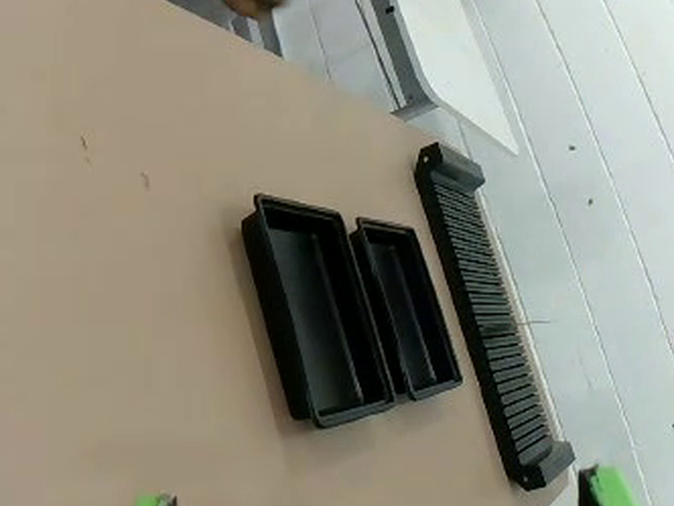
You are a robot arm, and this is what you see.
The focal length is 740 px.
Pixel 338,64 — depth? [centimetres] Looks like 253.9 cm.
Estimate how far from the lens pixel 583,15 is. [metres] 2.041 m or so.
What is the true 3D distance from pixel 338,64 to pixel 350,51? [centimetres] Around 6.2 cm, point to point.
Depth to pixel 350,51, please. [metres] The camera is 2.517 m from pixel 350,51.
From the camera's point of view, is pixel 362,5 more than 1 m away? Yes
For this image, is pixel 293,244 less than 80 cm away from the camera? Yes
